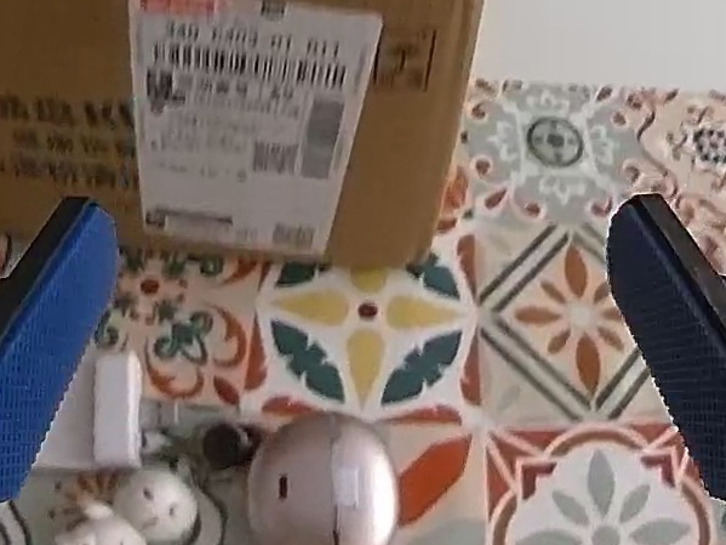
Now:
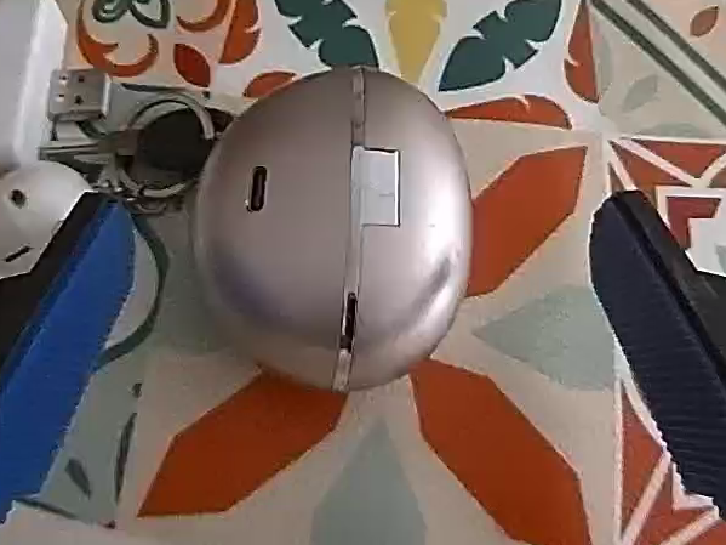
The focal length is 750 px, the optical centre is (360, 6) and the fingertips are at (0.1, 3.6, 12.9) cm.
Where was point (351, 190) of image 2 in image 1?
[333, 485]
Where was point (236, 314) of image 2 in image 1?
out of view
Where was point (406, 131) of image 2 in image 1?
[362, 452]
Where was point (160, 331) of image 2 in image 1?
out of view
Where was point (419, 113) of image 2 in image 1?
[369, 440]
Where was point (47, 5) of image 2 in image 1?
[132, 361]
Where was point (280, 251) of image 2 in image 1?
[297, 518]
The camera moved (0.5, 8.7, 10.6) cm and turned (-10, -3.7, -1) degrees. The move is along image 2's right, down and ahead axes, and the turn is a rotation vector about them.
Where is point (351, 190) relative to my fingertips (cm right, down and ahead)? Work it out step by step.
In image 1: (333, 485)
Lens distortion: too large to triangulate
Depth by eye ≈ 12.7 cm
Right of the camera = (x - centre x) × depth / focal length = (351 - 360) × 12.7 / 750 = -0.2 cm
Down from the camera = (y - centre y) × depth / focal length = (190 - 6) × 12.7 / 750 = 3.1 cm
From the fingertips = (right, down, depth) - fingertips = (-0.2, 3.1, 12.7) - (0.1, 3.6, 12.9) = (-0.3, -0.5, -0.2) cm
Between the fingers? yes
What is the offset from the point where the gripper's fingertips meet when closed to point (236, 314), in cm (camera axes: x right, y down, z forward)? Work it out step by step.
In image 1: out of view, so can't triangulate
Depth by eye ≈ 12.0 cm
Right of the camera ≈ -2.1 cm
Down from the camera ≈ 5.3 cm
From the fingertips = (right, down, depth) - fingertips = (-2.1, 5.3, 12.0) - (0.1, 3.6, 12.9) = (-2.2, 1.7, -0.9) cm
Between the fingers? maybe
